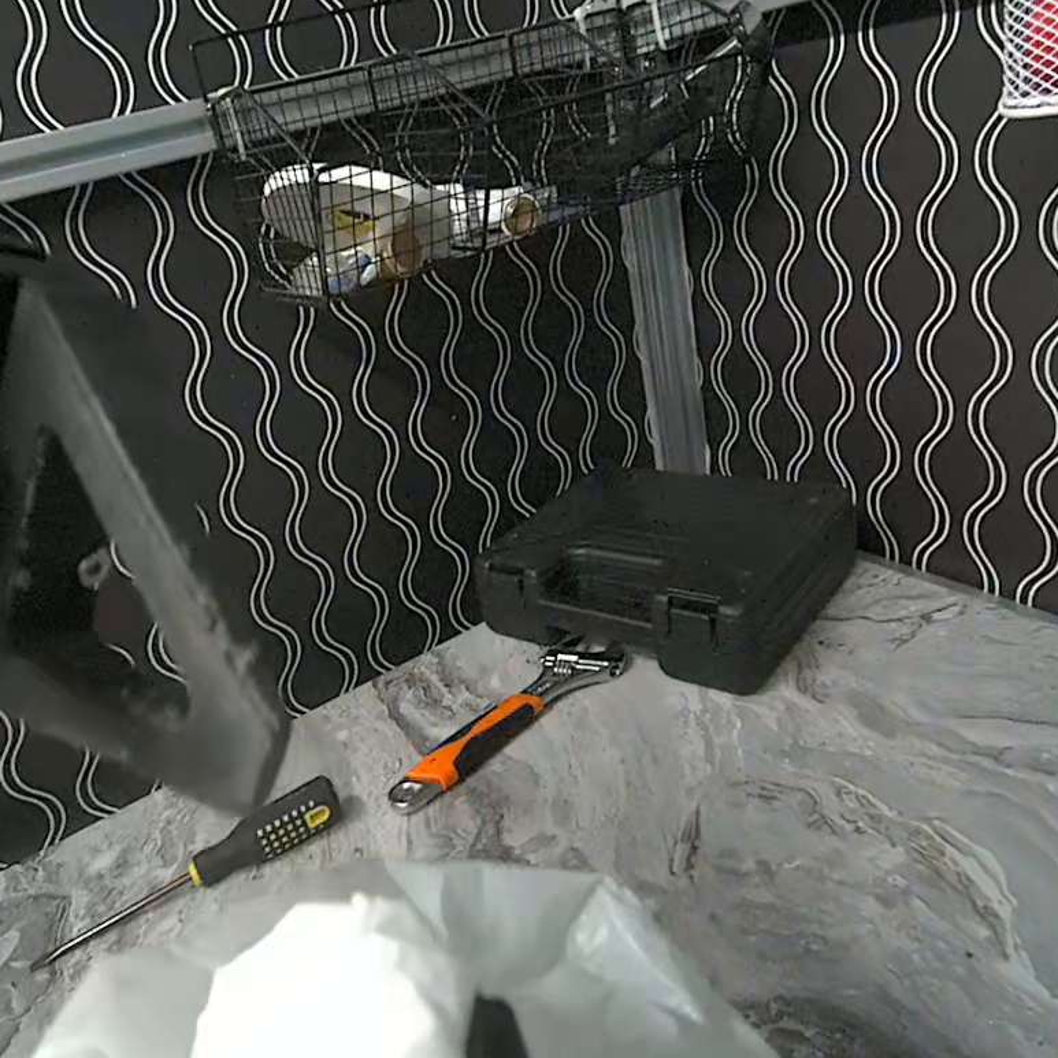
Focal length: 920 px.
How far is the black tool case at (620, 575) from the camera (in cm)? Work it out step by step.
Actual size ≈ 26.8 cm
Opposite edges: (477, 563), (835, 594)
Apparent size = sqrt((835 - 477)^2 + (594 - 563)^2) = 359 px
Depth = focal length * actual size / apparent size = 920 * 26.8 / 359 = 68.7 cm
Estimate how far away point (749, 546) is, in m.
0.653
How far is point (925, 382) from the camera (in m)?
0.664
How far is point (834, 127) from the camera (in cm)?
66.7
